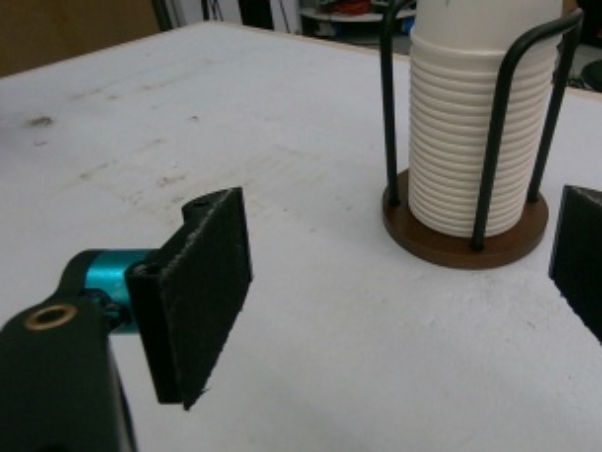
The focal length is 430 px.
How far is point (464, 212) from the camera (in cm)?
24.2
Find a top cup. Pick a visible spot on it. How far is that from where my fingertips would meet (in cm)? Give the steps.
Where the fingertips would meet: at (400, 261), depth ~ 11.2 cm
Top cup: at (464, 24), depth ~ 18.5 cm
Forward = object depth - fingertip depth = 18.5 - 11.2 = 7.3 cm
Right of the fingertips ~ 3.4 cm
Down from the fingertips ~ -9.8 cm
Total distance = sqrt(forward**2 + right**2 + down**2) = sqrt(7.3**2 + 3.4**2 + (-9.8)**2) = 12.7 cm
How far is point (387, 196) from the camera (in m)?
0.285
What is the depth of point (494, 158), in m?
0.206
